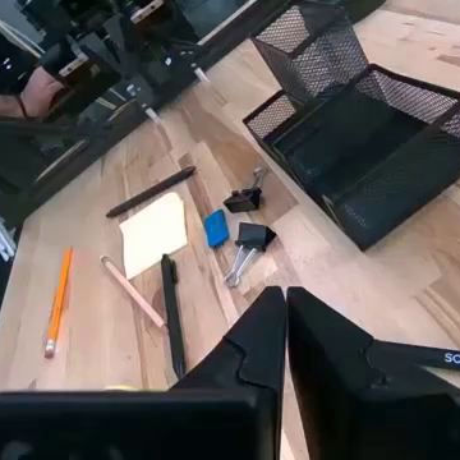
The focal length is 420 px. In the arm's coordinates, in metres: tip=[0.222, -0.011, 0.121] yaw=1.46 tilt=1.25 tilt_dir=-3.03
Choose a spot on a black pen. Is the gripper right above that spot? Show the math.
Black pen: at (168, 263)
Where the gripper would land: (440, 455)
Offset right in the picture ≈ -0.185 m
Offset up in the picture ≈ 0.200 m
Picture right, in the arm's axes = (cos(yaw), sin(yaw)) = (cos(1.46), sin(1.46)) = (0.111, 0.994)
Picture up, in the arm's axes = (-sin(yaw), cos(yaw)) = (-0.994, 0.111)
Move = offset right × picture right + offset up × picture up = -0.185 × (0.111, 0.994) + 0.200 × (-0.994, 0.111) = (-0.219, -0.162) m
New position = tip + move = (0.222, -0.011) + (-0.219, -0.162) = (0.003, -0.173) m
Length of the move = √((-0.219)² + (-0.162)²) = 0.272 m
Lined up (within 0.02 m)? 0.272 ≥ 0.02, so no
